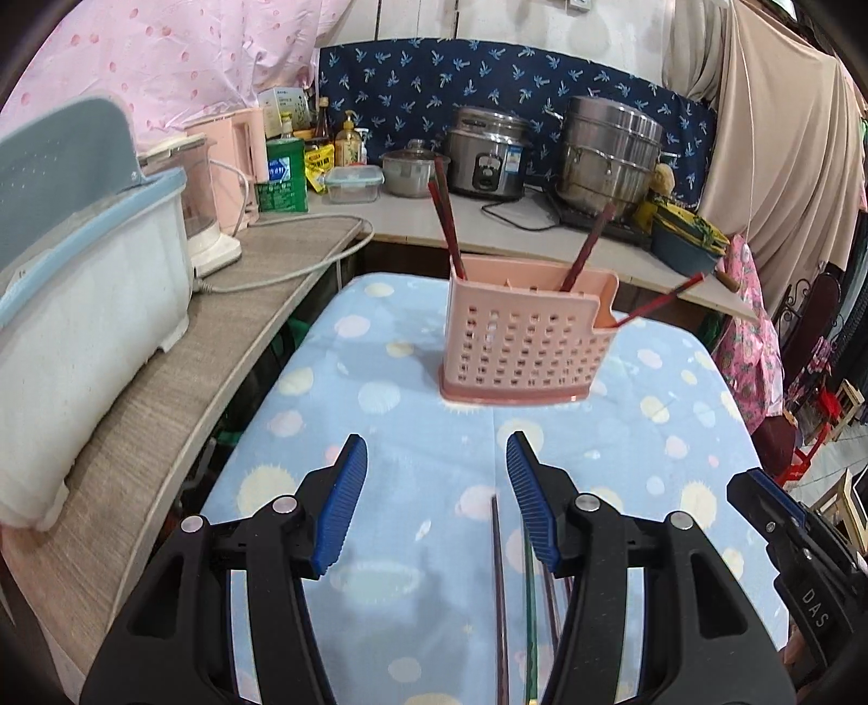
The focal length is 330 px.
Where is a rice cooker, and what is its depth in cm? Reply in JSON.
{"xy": [488, 158], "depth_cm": 76.0}
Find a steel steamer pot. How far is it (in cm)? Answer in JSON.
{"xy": [610, 154], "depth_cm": 62.5}
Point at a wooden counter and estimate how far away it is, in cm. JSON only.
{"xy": [162, 391], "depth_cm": 25.2}
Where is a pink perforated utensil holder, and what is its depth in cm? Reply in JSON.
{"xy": [520, 338], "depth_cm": 30.8}
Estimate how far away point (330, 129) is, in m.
0.857
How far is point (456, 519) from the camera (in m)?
0.264
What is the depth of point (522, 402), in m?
0.366
